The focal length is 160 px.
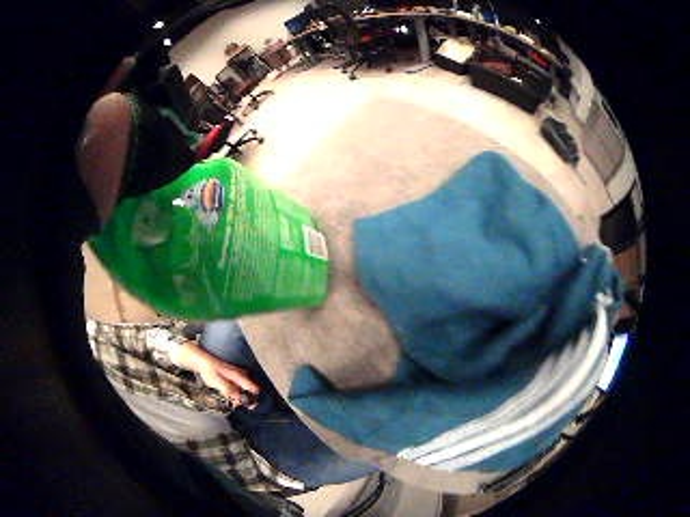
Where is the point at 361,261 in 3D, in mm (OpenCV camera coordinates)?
(11, 12, 156)

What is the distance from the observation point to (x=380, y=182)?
17.7 centimetres

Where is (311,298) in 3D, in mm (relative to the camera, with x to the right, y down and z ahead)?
(-37, 47, 150)

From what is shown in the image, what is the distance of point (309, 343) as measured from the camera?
17.6 cm

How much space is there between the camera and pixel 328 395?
5.26 inches

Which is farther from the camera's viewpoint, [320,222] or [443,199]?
[320,222]

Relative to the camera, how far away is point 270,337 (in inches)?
7.82

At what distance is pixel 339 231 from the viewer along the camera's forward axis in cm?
18.4

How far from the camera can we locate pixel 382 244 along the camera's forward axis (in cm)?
14.7

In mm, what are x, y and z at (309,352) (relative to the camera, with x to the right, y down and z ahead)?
(-49, 125, 172)

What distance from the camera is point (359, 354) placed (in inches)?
5.91

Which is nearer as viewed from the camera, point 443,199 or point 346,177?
point 443,199

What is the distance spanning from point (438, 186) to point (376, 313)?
0.478 ft

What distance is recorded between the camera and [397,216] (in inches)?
5.97

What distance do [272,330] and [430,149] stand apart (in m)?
0.312

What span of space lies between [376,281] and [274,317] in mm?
156

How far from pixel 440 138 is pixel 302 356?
1.055ft

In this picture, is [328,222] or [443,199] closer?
[443,199]

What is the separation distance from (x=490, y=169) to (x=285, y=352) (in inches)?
12.61

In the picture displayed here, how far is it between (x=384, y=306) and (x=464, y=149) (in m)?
0.199

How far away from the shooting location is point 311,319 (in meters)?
0.182
